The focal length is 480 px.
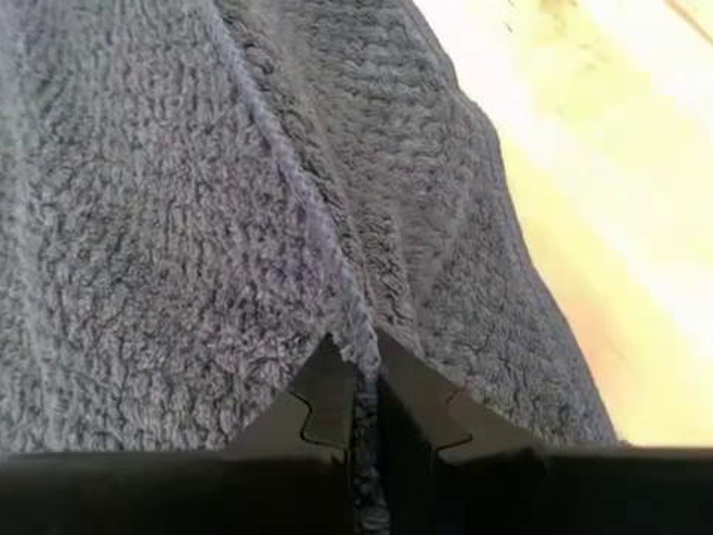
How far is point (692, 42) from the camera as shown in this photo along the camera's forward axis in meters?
0.15

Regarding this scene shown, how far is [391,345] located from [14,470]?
7.0 cm

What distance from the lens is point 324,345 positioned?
0.305 feet

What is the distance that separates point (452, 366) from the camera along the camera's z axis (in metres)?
0.12

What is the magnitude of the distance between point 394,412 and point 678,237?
125 millimetres

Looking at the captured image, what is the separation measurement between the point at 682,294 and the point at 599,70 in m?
0.07

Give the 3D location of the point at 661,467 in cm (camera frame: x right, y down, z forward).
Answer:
(2.2, 1.4, 3.6)

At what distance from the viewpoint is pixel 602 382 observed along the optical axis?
0.504 feet

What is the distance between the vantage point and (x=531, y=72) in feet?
0.53

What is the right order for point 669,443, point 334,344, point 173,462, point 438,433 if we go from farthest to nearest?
point 669,443, point 334,344, point 438,433, point 173,462

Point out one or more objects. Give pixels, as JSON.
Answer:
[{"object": "towel", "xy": [355, 318]}, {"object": "cloth", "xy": [363, 393]}]

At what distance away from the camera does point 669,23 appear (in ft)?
0.51

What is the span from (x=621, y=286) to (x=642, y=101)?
0.188 feet

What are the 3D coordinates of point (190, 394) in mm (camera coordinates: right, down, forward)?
(-41, 32, 116)

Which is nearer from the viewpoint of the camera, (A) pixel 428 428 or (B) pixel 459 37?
(A) pixel 428 428

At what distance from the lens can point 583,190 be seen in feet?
0.52

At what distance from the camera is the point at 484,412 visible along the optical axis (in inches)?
2.70

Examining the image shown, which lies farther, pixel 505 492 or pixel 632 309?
pixel 632 309
